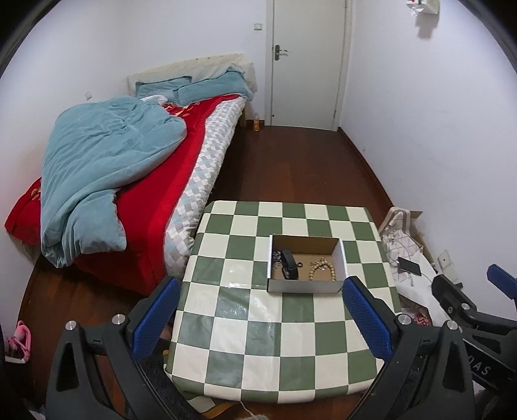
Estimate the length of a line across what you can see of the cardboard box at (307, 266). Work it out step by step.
Real size ~ 13.3 cm
Opposite edges: (307, 293), (308, 236)
Size in the image = sqrt((308 - 307)**2 + (293 - 236)**2) = 57 px
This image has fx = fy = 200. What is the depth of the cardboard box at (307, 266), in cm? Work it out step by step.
Distance from the camera = focal length * real size / size in the image = 200 * 13.3 / 57 = 46.7 cm
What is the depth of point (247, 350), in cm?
33.7
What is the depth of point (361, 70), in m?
1.308
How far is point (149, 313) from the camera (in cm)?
7.4
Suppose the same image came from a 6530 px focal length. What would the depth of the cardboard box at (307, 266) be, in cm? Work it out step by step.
Distance from the camera = focal length * real size / size in the image = 6530 * 13.3 / 57 = 1523.7 cm
